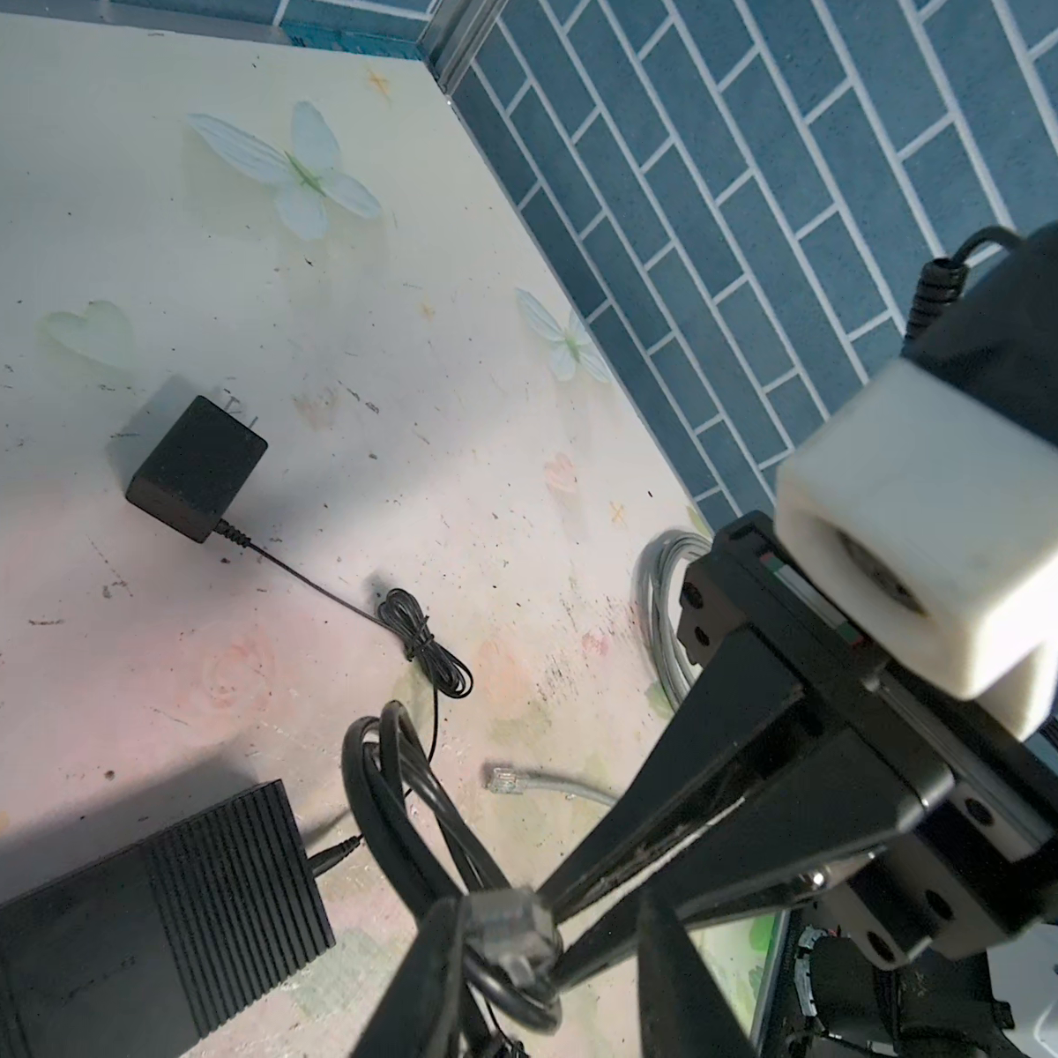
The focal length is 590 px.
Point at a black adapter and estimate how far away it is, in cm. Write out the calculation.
Location: (189, 479)
Edge pixels: (160, 520), (234, 418)
Size in pixels = √((234 − 160)² + (520 − 418)²) = 126 px
True size ≈ 5.3 cm
Distance = focal length × true size / size in pixels = 590 × 5.3 / 126 = 24.8 cm
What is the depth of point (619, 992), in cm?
35.4
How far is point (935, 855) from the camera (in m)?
0.120
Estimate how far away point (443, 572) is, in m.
0.363
